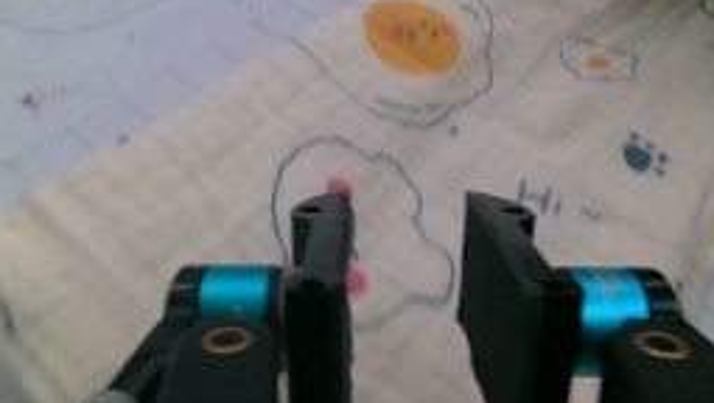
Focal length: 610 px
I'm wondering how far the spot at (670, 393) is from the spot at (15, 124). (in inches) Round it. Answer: about 7 inches
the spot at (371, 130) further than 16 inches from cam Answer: nope
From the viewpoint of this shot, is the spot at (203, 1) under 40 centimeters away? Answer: yep
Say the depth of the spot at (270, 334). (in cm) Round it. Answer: about 7 centimeters
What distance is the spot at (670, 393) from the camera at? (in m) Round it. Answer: about 0.06 meters
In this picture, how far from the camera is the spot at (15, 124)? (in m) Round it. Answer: about 0.18 meters
